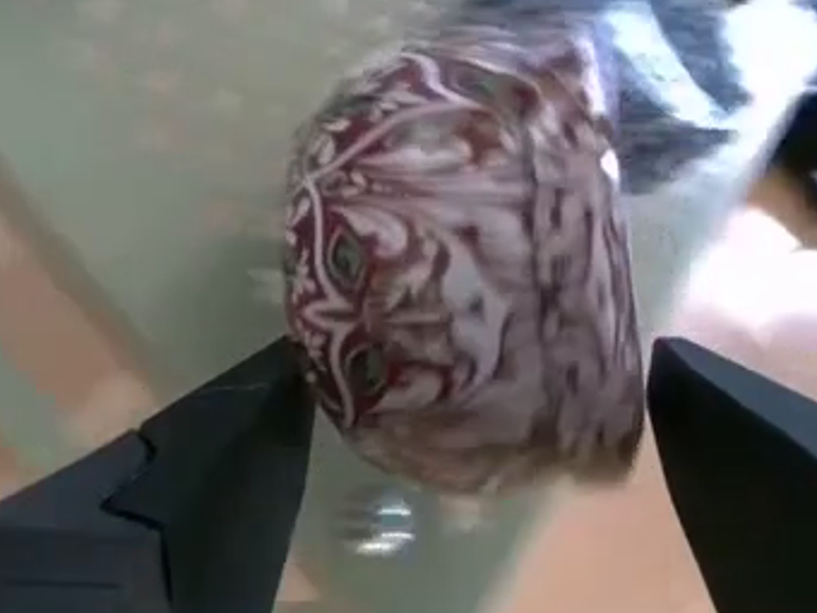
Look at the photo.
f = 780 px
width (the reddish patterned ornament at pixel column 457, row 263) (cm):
4.0
